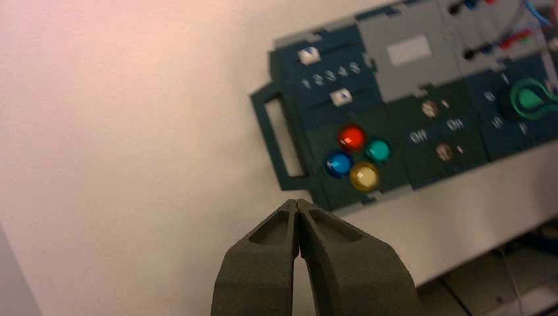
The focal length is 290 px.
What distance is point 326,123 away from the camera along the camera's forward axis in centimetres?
32.9

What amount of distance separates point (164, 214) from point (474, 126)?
1.384ft

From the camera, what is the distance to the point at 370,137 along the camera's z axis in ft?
1.087

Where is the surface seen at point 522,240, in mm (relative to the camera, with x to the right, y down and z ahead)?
(474, 158, 547)

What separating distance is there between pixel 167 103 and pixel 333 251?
1.272ft

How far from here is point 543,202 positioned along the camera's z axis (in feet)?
1.413

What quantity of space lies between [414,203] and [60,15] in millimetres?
577

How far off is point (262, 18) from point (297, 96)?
16.5 cm

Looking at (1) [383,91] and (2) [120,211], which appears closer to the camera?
(1) [383,91]

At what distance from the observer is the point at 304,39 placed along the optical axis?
32.6 cm

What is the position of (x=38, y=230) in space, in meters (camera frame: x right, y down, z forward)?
(-0.342, 0.101, 0.403)

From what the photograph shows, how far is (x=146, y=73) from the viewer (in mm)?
408

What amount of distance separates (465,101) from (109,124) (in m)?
0.469

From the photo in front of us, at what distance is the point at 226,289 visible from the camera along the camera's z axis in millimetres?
70

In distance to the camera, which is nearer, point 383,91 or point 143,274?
point 383,91

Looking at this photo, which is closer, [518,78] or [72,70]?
[518,78]

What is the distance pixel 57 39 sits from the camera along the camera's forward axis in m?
0.398

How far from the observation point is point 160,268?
0.412m

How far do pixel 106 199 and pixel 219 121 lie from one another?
197mm

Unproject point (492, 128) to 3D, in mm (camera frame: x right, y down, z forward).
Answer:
(255, -37, 336)

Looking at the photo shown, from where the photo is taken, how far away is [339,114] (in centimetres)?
33.0
